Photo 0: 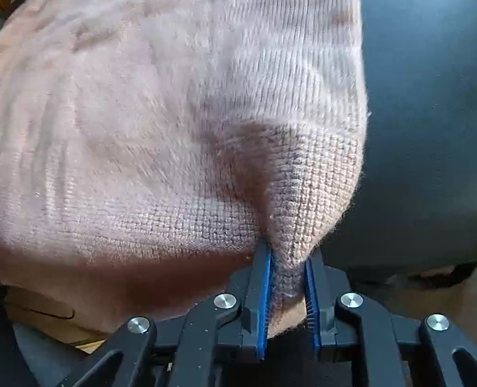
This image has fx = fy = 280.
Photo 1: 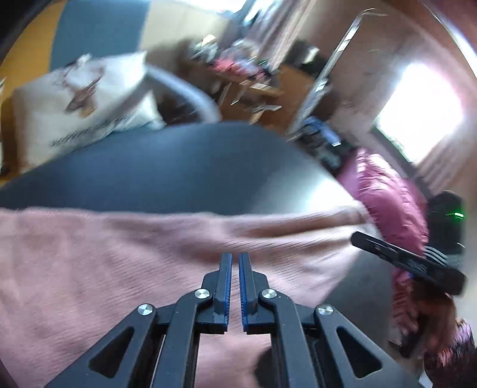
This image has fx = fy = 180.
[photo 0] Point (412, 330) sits 60 millimetres from the camera.
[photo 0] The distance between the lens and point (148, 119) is 145 millimetres.
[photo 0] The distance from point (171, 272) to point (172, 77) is 104 millimetres.
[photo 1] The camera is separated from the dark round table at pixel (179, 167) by 223 millimetres.
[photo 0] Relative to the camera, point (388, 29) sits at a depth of 151 millimetres.
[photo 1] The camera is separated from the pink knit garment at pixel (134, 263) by 122 millimetres.
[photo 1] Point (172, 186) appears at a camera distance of 199 millimetres.
